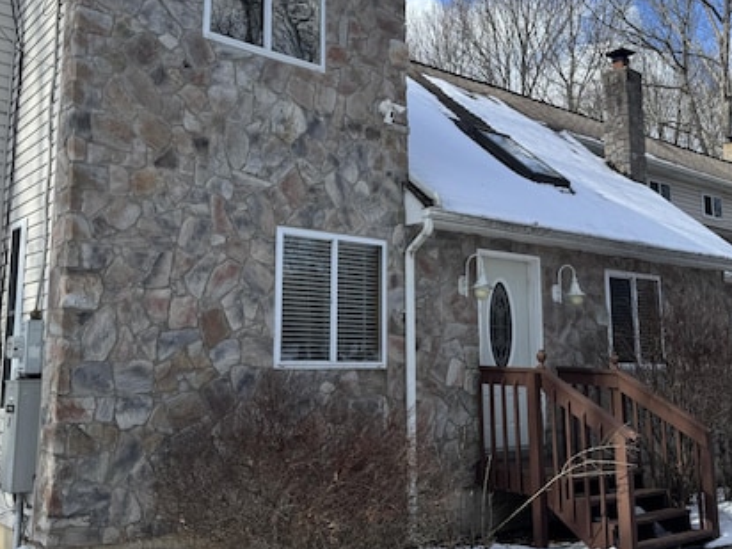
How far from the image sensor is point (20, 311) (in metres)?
6.37

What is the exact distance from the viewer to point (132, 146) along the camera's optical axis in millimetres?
5955

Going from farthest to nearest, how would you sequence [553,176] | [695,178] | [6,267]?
[695,178] > [553,176] > [6,267]

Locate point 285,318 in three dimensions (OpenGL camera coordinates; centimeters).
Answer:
(-65, -36, -660)

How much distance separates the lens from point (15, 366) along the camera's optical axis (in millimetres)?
6210

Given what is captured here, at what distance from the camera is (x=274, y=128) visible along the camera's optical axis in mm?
6738

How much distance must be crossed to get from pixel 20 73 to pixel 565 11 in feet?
76.7

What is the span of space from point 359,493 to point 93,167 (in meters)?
2.90

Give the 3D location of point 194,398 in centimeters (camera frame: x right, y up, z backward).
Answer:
(-125, -91, -602)

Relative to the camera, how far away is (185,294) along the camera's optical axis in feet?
20.0

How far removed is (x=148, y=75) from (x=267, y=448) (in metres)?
2.91

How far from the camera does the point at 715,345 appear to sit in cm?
856

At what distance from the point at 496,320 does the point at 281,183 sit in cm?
293

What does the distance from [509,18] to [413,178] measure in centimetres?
2171

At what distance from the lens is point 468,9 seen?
28.1 m

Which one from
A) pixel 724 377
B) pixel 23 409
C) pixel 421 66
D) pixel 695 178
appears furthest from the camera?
pixel 695 178

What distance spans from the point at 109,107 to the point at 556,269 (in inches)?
200

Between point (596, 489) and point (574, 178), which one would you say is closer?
point (596, 489)

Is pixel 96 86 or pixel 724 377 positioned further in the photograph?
pixel 724 377

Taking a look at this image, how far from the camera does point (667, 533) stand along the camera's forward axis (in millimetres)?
7205

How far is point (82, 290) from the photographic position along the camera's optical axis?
5596 millimetres

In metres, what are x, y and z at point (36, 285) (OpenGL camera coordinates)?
(-2.44, -0.07, -6.10)

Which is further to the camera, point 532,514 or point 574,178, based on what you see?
point 574,178
